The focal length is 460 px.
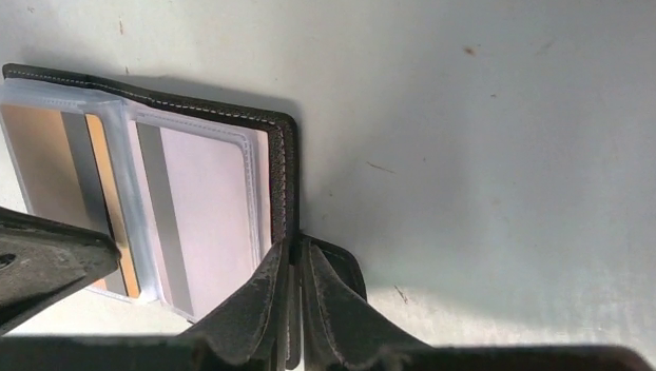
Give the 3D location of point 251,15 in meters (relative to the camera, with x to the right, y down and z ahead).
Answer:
(-0.022, -0.048, 0.130)

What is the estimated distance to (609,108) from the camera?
9.5 cm

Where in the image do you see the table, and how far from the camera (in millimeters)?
[503,108], 105 millimeters

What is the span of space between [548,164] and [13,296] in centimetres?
18.7

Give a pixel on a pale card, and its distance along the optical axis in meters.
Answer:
[213, 208], 0.157 meters

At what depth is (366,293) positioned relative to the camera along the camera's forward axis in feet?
0.48

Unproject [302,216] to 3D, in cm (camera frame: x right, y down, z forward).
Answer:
(-0.9, 1.0, 14.8)

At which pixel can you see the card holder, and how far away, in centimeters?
(284, 176), 13.9 centimeters

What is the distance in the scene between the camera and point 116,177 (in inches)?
6.68

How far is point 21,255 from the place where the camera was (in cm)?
16.1

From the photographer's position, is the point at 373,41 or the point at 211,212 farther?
the point at 211,212

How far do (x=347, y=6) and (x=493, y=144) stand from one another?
0.05 metres

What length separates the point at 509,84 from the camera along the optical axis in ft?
0.34

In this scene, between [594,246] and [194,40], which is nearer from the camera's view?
[594,246]

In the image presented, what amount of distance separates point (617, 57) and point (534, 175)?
0.03m

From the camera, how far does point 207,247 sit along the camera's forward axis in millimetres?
167

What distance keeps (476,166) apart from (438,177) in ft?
0.03

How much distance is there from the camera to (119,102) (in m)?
0.16

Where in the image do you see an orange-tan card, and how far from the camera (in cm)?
(44,160), 18.0 cm

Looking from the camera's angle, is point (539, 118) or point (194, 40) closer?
point (539, 118)

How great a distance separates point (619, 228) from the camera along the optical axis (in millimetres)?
102
